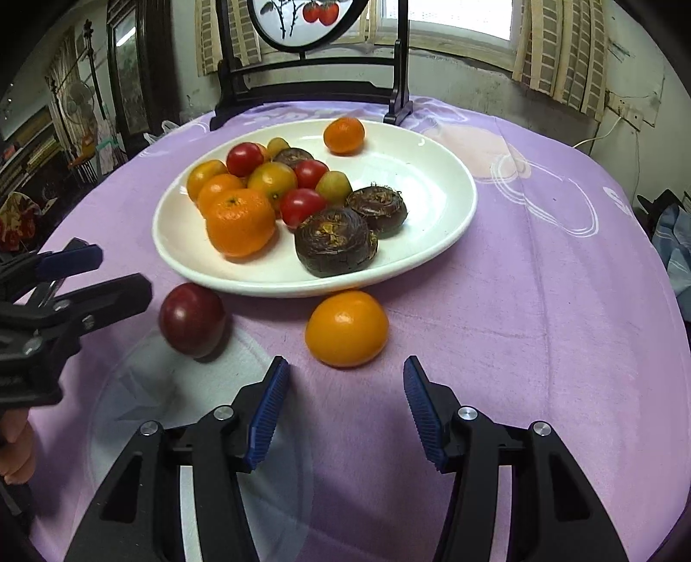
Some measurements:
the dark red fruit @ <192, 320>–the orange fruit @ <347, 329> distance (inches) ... 2.9
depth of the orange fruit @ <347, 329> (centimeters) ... 11.1
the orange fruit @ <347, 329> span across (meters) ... 0.039
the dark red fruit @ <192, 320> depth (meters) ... 0.111
